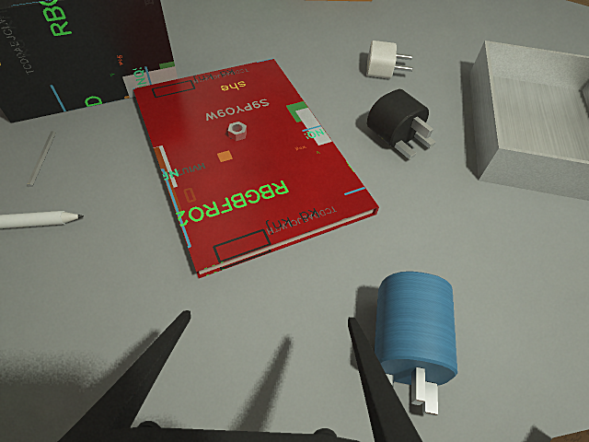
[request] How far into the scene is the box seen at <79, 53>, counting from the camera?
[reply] 296 millimeters
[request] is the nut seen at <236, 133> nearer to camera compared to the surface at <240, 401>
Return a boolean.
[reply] false
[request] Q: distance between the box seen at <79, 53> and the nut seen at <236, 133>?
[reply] 131 millimeters
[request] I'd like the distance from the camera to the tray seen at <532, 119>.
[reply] 343 millimeters
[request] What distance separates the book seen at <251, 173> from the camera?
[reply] 283 millimeters
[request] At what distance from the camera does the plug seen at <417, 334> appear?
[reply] 186 millimeters
